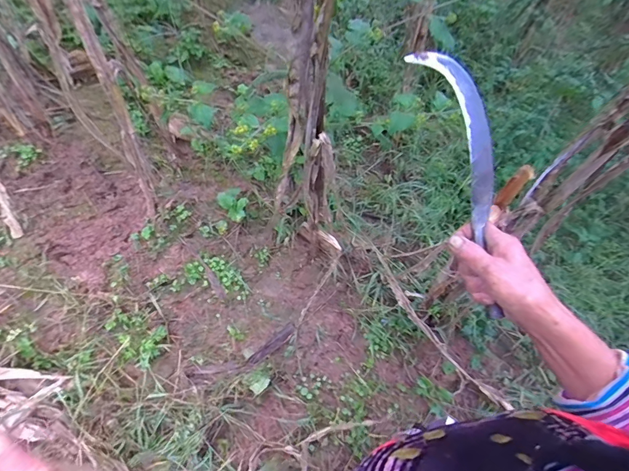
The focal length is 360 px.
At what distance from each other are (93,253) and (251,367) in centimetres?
61.3

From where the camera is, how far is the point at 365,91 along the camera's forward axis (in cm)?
175.7

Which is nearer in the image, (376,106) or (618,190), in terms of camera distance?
(618,190)

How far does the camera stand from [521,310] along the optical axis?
35.9 cm

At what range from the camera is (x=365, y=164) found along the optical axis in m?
1.563

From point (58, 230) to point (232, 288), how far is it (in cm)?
56.2

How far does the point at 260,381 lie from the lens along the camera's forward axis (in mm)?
1014

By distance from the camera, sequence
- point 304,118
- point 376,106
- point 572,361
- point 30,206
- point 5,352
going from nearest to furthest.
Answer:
point 572,361
point 304,118
point 5,352
point 30,206
point 376,106

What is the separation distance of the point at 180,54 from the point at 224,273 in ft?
3.266

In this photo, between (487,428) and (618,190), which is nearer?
(487,428)

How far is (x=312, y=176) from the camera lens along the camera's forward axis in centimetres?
87.8

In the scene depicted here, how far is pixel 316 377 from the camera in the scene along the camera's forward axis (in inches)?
43.65

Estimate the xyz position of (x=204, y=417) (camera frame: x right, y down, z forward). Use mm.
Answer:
(-298, 494, 978)

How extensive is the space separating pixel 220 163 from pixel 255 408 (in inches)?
33.15

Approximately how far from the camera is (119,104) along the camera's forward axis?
858 mm

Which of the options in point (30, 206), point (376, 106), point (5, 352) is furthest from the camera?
point (376, 106)

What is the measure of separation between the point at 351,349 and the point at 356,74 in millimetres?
1249

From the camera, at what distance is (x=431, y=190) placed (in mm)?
1416

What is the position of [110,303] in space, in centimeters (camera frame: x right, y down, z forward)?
(-58.9, 19.6, 104.0)

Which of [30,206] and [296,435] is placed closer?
[296,435]

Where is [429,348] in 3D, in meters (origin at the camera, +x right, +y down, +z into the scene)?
(0.381, 0.377, 1.194)

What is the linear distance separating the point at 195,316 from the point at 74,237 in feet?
1.502

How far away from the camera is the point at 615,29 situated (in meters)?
1.862
